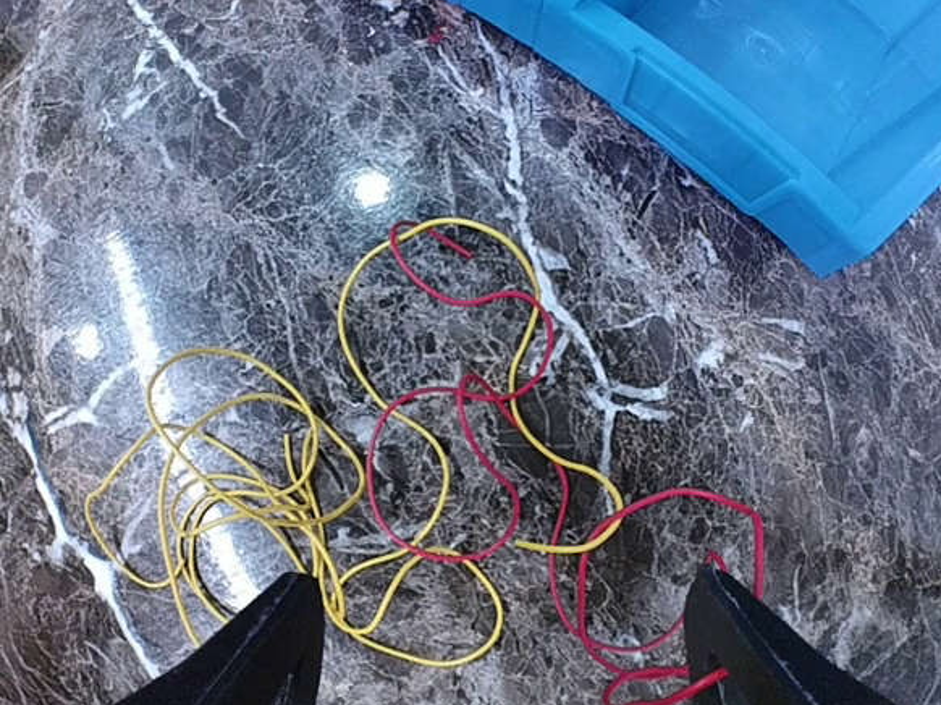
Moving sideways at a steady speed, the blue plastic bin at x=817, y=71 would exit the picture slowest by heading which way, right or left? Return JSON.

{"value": "left"}

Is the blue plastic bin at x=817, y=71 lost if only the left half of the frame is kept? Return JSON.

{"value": "yes"}

